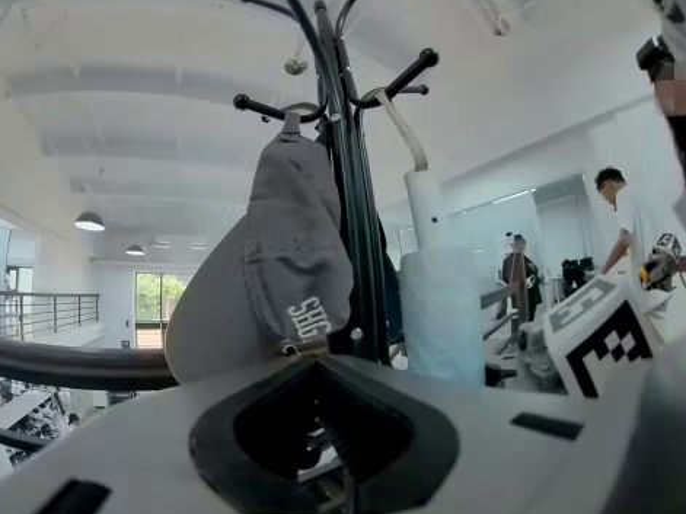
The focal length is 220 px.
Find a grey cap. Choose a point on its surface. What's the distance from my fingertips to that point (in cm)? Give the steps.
Where the fingertips would meet: at (327, 345), depth ≈ 11.0 cm
Grey cap: at (277, 281), depth ≈ 14.9 cm
Forward = object depth - fingertip depth = 14.9 - 11.0 = 3.9 cm
Right of the fingertips ≈ -3.2 cm
Down from the fingertips ≈ -2.7 cm
Total distance = sqrt(forward^2 + right^2 + down^2) = sqrt(3.9^2 + (-3.2)^2 + (-2.7)^2) = 5.7 cm
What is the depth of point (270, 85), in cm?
263.3
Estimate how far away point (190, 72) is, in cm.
220.5
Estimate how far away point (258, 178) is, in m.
0.167
